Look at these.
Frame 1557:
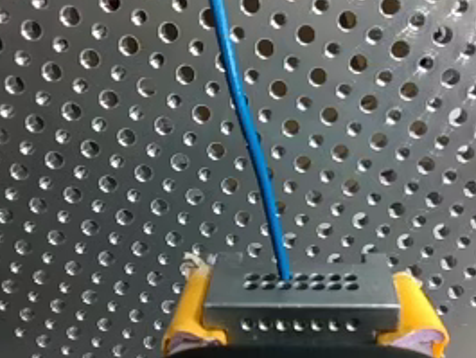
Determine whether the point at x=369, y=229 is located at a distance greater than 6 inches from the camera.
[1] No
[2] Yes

2

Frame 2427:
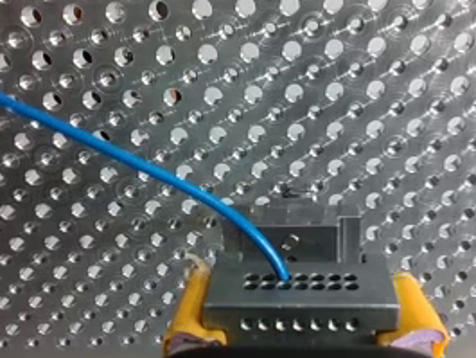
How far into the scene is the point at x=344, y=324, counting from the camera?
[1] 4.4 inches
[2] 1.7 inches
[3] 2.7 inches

1

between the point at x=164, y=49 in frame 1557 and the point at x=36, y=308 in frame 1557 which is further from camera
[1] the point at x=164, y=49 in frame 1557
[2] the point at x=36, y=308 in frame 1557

2

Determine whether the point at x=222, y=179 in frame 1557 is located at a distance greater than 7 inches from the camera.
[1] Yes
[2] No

1

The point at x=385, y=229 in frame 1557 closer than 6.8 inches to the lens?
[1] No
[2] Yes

1

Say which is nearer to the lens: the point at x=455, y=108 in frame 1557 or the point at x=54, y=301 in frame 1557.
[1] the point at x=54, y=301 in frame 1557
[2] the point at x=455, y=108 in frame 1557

2

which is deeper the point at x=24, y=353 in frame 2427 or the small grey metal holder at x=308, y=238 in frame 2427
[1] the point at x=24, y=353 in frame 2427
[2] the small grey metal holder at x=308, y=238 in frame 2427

1

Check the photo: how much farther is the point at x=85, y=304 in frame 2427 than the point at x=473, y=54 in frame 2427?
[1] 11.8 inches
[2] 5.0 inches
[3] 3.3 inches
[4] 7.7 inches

3

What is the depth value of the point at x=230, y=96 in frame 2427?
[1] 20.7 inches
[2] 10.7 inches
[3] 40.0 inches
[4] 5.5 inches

2

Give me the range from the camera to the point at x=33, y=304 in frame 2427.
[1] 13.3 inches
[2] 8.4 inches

1

